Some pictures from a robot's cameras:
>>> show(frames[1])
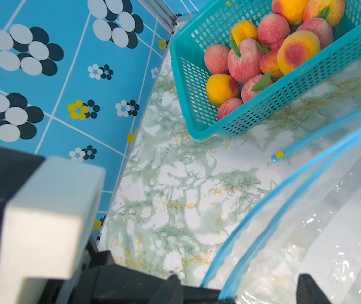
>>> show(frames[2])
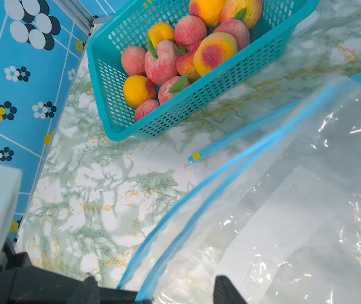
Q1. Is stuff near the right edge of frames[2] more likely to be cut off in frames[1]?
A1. yes

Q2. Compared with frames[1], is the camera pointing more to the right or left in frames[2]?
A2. right

